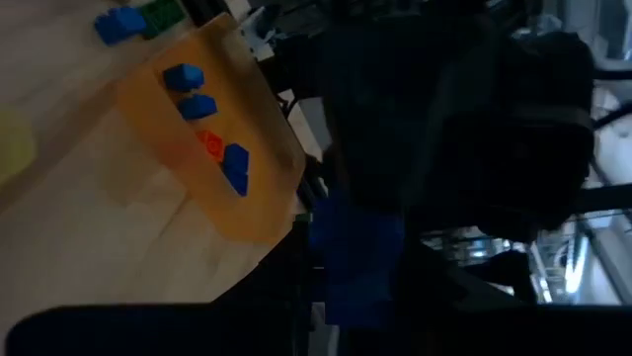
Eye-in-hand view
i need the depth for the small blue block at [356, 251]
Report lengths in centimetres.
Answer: Roughly 8.1 centimetres from the viewpoint.
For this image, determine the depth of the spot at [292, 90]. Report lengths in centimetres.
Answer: Close to 50.7 centimetres.
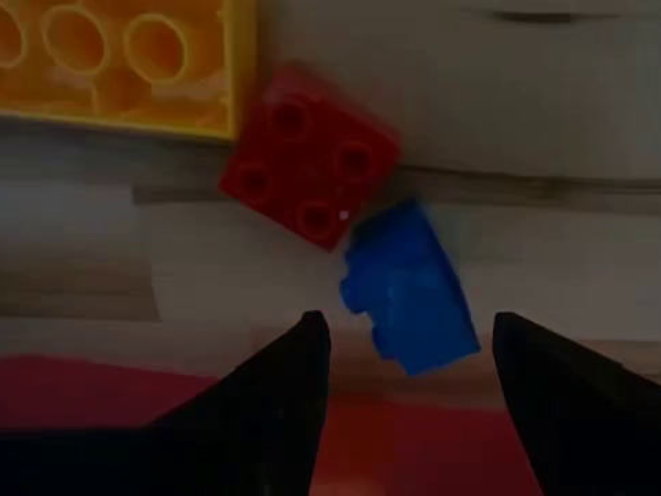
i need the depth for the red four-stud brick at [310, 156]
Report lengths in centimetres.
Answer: Roughly 9.8 centimetres from the viewpoint.
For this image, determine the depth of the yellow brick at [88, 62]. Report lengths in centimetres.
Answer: Close to 9.6 centimetres.
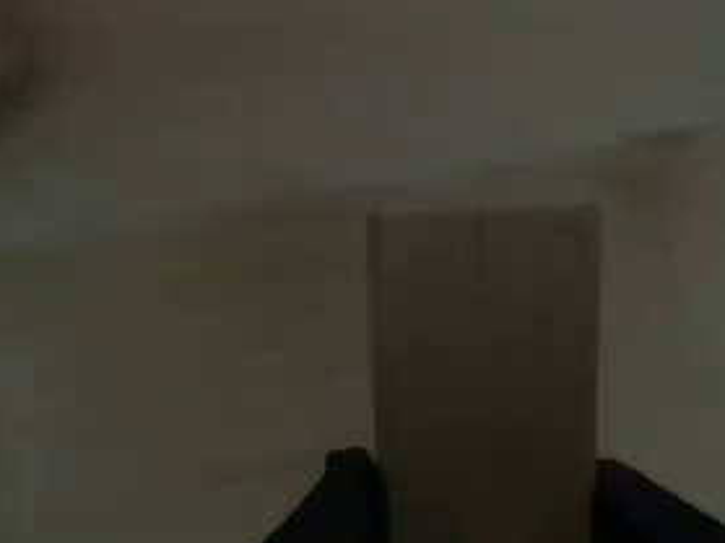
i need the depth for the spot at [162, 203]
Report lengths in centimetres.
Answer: Roughly 15.6 centimetres from the viewpoint.
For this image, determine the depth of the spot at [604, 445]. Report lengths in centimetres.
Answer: Close to 16.4 centimetres.
